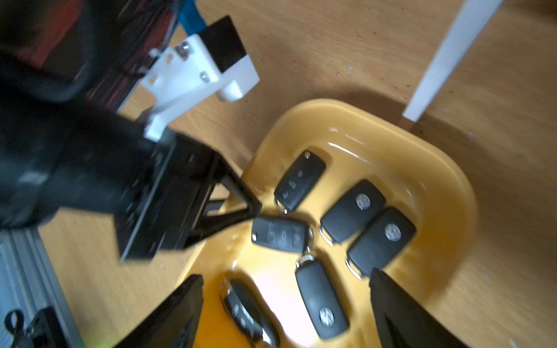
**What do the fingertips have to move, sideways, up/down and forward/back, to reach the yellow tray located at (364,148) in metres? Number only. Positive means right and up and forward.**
(+0.083, +0.020, +0.127)

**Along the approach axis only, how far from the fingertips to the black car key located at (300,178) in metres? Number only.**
0.125

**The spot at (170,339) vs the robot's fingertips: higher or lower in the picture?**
lower

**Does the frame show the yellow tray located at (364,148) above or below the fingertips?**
above

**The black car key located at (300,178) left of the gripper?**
no

